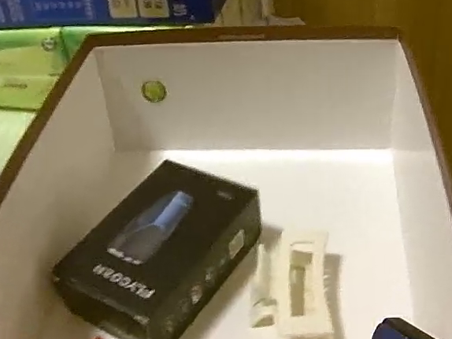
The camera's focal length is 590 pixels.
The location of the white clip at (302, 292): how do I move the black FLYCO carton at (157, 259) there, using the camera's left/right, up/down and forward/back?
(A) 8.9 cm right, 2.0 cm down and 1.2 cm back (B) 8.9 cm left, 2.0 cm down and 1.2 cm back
A
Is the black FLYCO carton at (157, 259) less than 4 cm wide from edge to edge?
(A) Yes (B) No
B
